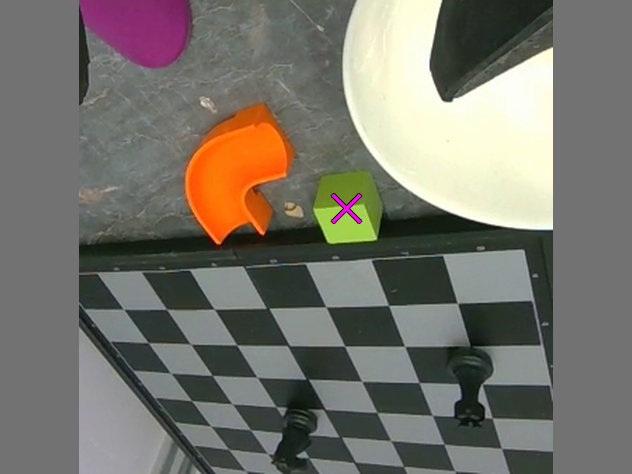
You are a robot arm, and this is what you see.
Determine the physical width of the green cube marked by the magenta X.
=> 3.2 centimeters.
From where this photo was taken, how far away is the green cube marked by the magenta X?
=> 27.9 centimeters.
